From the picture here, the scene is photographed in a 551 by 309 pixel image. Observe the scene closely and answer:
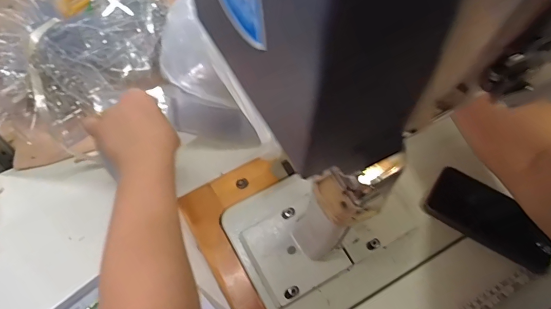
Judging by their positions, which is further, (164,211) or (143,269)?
(164,211)

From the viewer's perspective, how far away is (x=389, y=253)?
18.23 inches

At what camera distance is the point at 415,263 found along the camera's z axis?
0.457 metres

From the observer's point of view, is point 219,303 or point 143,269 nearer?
point 143,269

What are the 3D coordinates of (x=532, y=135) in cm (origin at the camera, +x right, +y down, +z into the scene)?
(23.9, -1.7, 35.3)

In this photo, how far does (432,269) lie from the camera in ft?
1.486

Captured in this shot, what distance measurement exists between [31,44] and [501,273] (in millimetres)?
673

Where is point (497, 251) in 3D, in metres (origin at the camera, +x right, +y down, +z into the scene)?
(0.272, 0.119, 0.463)

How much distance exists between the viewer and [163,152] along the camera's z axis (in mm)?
394

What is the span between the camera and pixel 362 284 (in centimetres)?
44.7

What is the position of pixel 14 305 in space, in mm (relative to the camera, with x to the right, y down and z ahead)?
(-307, 178, 469)

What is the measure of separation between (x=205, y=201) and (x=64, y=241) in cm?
19.0

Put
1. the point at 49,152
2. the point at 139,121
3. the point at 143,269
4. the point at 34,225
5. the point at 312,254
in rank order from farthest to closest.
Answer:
the point at 49,152
the point at 34,225
the point at 312,254
the point at 139,121
the point at 143,269

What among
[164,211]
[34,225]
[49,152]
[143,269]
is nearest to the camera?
[143,269]

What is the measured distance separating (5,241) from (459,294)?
0.564 m

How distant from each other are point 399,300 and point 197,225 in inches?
10.05

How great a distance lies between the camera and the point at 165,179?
0.369 meters

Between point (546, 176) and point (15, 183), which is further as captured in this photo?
point (15, 183)

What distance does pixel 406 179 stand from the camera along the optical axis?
50.5 cm

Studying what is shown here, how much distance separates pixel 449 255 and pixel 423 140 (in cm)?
16.4

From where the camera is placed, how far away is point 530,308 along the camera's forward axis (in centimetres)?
42.5

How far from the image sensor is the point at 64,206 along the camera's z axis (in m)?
0.535

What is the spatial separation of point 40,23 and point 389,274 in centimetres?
57.0
